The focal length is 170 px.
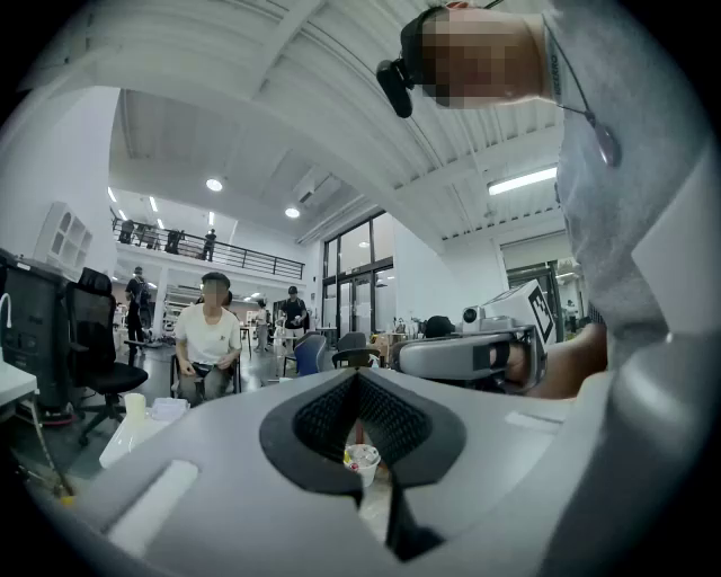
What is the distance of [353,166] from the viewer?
1.436 metres

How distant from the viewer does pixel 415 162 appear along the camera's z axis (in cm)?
158.4

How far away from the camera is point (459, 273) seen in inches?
121.87

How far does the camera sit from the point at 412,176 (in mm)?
1799

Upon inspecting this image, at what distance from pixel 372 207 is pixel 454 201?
309.6 centimetres

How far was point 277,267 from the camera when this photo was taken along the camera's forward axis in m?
6.507

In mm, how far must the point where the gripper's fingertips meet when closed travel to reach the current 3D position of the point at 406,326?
3139

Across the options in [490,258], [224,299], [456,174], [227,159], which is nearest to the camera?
[224,299]

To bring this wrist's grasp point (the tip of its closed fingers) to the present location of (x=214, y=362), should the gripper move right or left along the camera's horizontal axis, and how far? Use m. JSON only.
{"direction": "left", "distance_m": 1.074}

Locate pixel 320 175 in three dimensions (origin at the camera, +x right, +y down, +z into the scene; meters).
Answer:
(-1.126, -3.299, 4.442)

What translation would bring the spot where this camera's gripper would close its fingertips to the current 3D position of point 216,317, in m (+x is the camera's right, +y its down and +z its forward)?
(-1.042, 0.167, 0.916)

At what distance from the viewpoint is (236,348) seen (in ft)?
3.715

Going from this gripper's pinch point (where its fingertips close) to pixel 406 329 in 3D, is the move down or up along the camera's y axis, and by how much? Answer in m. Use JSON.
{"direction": "down", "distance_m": 0.726}

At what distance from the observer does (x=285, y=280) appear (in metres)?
6.461

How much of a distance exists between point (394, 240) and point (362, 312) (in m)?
2.294

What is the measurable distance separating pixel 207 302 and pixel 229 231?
6.901 m

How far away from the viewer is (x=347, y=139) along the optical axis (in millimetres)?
1300

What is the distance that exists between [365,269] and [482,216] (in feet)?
11.087

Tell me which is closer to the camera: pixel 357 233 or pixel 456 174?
pixel 456 174

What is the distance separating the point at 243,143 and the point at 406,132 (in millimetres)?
4709

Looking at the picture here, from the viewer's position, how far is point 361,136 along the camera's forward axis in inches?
51.36

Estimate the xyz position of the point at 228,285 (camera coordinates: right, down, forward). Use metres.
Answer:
(-0.954, -0.010, 1.071)

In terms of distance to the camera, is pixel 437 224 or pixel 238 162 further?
pixel 238 162

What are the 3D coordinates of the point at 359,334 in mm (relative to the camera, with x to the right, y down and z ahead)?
(17, 691, 2444)

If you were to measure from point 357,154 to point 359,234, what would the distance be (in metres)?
4.171

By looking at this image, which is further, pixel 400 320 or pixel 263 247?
pixel 263 247

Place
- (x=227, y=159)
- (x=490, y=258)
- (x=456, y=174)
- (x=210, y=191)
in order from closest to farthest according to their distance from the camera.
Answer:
(x=456, y=174) → (x=490, y=258) → (x=227, y=159) → (x=210, y=191)
